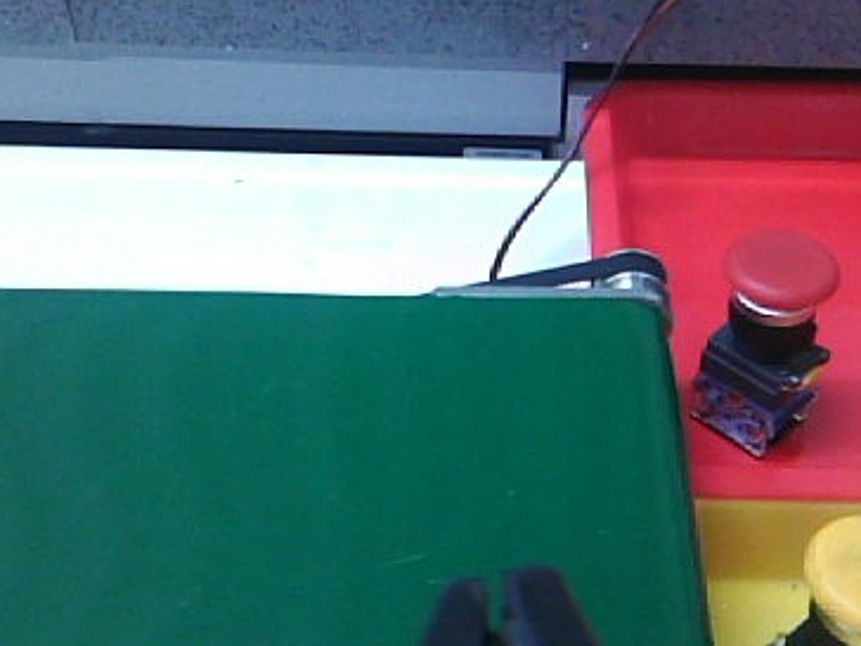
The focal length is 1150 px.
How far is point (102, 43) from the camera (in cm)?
52.8
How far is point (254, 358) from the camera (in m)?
0.363
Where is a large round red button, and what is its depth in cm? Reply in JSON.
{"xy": [784, 270], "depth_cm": 38.1}
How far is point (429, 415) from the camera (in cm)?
34.6
